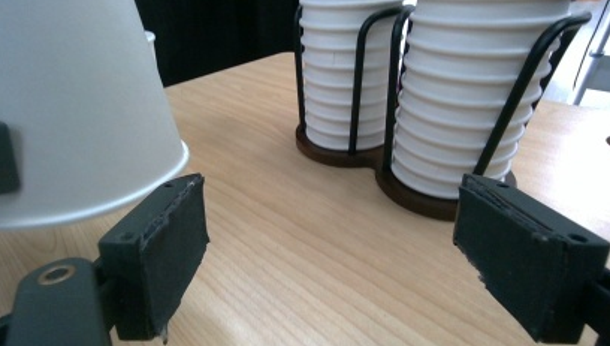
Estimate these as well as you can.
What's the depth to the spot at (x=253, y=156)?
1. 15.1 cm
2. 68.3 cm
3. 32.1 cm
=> 3. 32.1 cm
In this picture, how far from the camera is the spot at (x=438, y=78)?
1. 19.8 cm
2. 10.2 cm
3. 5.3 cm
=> 1. 19.8 cm
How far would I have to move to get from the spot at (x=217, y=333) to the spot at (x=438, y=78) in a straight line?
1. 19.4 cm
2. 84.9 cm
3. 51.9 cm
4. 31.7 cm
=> 1. 19.4 cm
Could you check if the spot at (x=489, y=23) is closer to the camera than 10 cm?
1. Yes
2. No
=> 2. No
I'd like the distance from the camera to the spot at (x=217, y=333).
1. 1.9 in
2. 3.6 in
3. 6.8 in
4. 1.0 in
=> 3. 6.8 in
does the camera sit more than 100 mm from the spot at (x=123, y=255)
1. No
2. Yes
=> 1. No
